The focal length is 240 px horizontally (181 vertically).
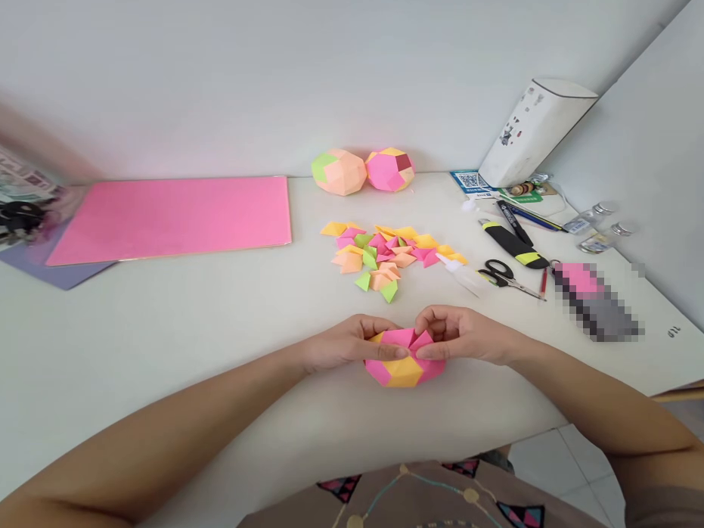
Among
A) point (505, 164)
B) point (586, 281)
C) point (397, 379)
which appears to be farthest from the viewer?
point (505, 164)

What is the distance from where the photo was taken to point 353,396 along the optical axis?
26.2 cm

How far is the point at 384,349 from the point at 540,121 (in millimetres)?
495

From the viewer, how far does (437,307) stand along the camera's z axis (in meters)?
0.253

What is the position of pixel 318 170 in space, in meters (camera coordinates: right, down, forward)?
(-0.050, -0.203, 0.415)

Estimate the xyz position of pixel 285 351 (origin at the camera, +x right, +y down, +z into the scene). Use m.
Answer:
(-0.063, 0.116, 0.257)

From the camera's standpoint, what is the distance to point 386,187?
17.31 inches

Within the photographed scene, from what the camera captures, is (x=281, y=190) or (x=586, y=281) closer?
(x=586, y=281)

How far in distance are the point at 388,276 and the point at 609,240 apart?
40.6 centimetres

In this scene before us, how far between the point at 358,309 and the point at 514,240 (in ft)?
1.035

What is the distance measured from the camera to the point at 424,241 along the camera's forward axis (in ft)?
1.257

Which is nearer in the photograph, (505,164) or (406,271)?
(406,271)

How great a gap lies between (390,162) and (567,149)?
38.6 centimetres

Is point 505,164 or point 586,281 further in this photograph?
point 505,164

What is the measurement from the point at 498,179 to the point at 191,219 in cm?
58.2

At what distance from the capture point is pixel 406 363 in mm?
232

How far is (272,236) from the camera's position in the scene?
0.421 metres

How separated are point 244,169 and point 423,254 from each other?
0.393 meters

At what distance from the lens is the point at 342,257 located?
374 mm

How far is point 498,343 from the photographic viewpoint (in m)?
0.206

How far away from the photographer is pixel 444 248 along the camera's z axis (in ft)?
1.215

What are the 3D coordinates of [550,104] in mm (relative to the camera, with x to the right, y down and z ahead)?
(291, -313, 309)

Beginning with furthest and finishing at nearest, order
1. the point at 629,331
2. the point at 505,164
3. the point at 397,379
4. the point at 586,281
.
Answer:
the point at 505,164 > the point at 586,281 > the point at 629,331 > the point at 397,379
